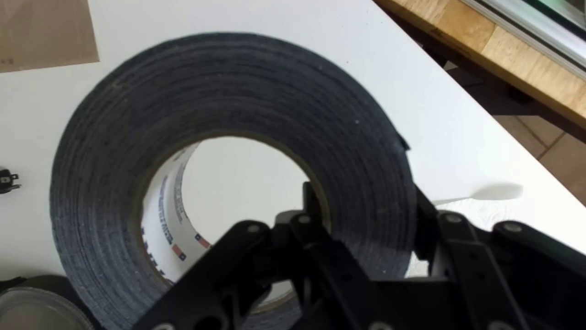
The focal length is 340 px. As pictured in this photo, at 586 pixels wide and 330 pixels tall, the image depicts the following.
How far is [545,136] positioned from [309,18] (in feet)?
3.883

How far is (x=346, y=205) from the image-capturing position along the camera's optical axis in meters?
0.135

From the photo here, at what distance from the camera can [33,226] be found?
1.368 ft

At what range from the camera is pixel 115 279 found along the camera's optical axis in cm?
14.2

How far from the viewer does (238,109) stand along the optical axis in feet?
0.414

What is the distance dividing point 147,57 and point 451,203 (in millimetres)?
390

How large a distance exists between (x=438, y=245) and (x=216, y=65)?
0.101 meters

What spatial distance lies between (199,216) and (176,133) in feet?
0.999

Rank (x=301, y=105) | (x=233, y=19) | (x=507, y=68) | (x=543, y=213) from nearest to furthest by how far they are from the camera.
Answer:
(x=301, y=105), (x=233, y=19), (x=543, y=213), (x=507, y=68)

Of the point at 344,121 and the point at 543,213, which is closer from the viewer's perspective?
the point at 344,121

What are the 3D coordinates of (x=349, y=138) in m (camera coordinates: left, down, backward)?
(-0.021, -0.011, -0.128)

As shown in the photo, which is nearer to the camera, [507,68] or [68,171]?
[68,171]

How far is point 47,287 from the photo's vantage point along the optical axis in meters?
0.380

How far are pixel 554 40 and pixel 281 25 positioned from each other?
37.2 cm

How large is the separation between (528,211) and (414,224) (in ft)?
1.211

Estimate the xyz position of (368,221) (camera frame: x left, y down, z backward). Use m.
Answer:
(-0.030, 0.022, -0.136)

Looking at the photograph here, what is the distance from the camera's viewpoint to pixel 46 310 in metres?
0.383

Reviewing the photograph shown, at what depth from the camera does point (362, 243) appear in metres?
0.139

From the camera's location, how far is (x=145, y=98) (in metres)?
0.123

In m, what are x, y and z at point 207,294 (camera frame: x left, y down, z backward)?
(0.023, 0.033, -0.088)

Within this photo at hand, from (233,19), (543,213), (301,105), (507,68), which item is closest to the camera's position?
(301,105)

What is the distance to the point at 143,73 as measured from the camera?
0.122 metres
